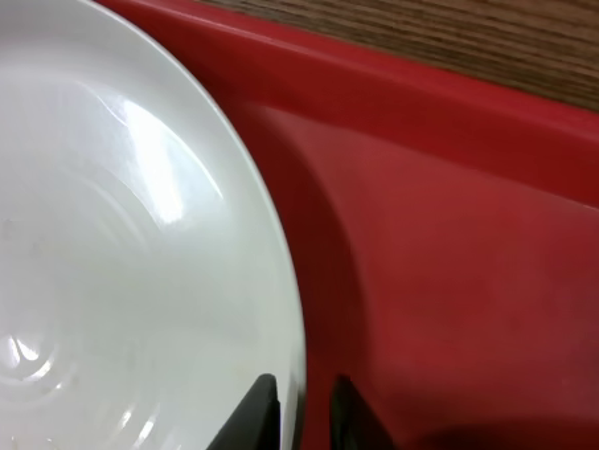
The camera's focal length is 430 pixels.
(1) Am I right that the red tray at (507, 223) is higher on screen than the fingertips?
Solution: yep
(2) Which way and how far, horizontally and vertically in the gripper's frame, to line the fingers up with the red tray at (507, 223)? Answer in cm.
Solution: right 5.0cm; up 3.1cm
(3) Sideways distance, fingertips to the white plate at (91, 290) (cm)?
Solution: left 5.8cm
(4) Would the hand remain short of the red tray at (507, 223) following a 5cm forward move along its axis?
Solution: nope
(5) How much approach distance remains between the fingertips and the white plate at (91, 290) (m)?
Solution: 0.029m
